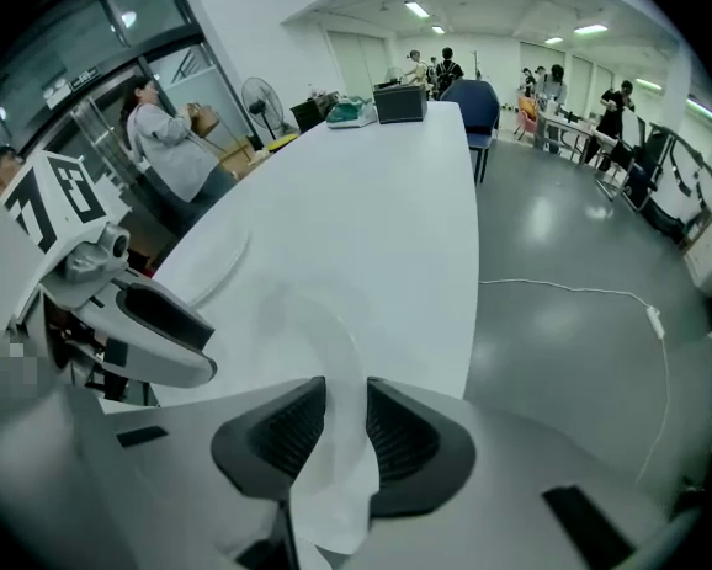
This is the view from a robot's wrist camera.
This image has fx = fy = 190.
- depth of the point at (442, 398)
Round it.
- 3 inches
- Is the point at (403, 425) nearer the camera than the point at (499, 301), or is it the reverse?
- the point at (403, 425)
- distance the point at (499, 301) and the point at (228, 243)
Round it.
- 44 inches
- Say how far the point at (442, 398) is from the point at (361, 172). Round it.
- 12 inches
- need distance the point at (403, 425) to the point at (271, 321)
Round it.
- 5 inches
